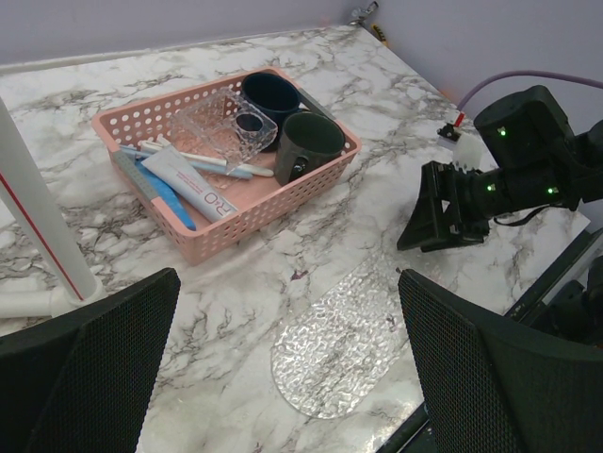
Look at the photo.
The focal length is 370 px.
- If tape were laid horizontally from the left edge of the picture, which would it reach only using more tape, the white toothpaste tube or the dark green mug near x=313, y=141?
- the dark green mug
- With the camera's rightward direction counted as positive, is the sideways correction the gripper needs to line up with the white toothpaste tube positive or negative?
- negative
